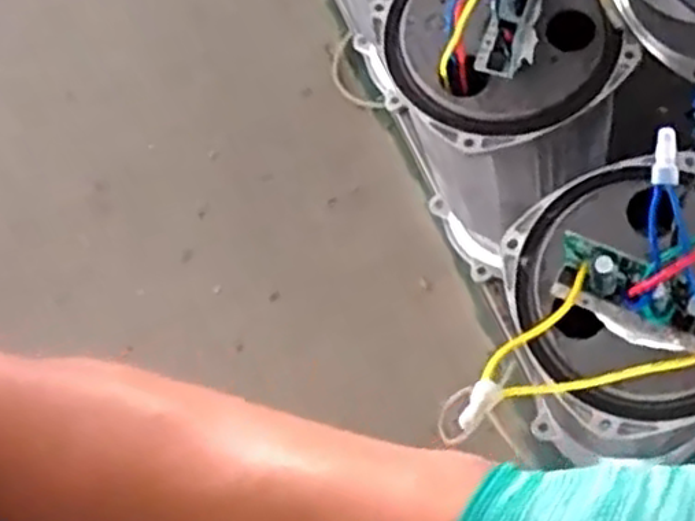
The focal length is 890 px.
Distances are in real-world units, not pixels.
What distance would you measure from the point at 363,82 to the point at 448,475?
57.84 inches

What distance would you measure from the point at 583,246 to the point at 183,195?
64.63 inches

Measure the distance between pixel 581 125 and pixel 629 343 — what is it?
0.149m

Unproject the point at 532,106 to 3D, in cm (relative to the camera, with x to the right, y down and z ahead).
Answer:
(9.9, -8.2, 46.0)

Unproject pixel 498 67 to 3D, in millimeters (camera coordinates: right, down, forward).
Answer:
(81, -103, 467)

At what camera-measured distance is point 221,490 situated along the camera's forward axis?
1.073 ft

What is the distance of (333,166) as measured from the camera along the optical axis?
5.714 ft

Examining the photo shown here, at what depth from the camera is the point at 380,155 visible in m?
1.694

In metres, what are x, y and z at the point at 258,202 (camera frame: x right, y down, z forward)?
(-0.157, -0.116, 1.829)

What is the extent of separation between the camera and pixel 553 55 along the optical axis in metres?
0.463

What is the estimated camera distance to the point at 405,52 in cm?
49.2

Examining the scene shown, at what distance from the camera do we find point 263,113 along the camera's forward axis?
1.868 meters

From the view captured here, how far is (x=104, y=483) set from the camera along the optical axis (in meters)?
0.336

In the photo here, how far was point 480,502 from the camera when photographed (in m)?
0.291

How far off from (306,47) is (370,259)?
1.636 ft

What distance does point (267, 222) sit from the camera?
1787 millimetres
